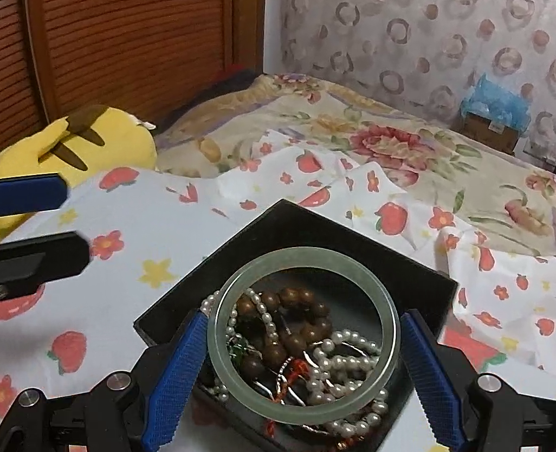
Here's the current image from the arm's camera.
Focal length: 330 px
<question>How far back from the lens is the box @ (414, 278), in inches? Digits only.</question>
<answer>7.2</answer>
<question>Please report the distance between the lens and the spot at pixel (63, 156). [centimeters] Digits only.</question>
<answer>53.9</answer>
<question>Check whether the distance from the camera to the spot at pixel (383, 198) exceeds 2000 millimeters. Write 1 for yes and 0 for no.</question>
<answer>0</answer>
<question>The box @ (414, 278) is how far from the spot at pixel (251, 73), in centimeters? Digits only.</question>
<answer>121.6</answer>
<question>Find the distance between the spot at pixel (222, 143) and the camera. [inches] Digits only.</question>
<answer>34.7</answer>
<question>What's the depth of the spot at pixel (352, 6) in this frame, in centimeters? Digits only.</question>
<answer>161.1</answer>
